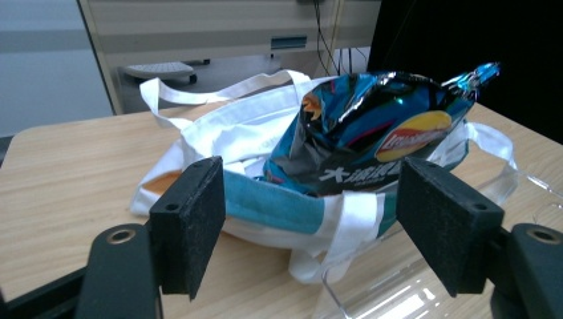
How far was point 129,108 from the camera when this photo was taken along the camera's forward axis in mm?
1575

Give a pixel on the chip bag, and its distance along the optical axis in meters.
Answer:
(371,125), 0.189 meters

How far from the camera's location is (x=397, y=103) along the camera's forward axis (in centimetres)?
18.2

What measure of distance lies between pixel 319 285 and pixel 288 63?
199.0cm

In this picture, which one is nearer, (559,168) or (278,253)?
(278,253)

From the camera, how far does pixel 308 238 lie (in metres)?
0.217

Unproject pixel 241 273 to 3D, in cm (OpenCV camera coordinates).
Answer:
(-3.6, 10.4, 26.1)

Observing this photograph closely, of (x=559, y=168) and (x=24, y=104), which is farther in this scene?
(x=24, y=104)

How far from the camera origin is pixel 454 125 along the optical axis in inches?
8.40

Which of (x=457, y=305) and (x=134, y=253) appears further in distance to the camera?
(x=457, y=305)

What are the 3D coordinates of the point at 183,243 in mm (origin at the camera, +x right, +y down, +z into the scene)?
(-23, 20, 68)

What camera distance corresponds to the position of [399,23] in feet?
4.545

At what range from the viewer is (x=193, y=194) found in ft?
0.250

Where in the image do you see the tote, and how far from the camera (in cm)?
(219,133), 33.8 cm

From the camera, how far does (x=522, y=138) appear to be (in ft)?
1.615

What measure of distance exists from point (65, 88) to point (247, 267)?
132.5 cm

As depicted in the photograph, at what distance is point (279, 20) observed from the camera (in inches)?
56.75

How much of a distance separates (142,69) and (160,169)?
1.699 metres
